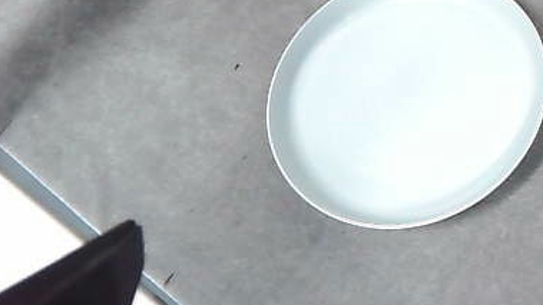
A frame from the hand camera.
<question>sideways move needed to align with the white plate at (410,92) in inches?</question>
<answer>1.2 to the right</answer>
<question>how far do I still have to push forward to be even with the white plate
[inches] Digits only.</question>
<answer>11.5</answer>
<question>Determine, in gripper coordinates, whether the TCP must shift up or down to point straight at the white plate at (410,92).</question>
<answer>down</answer>
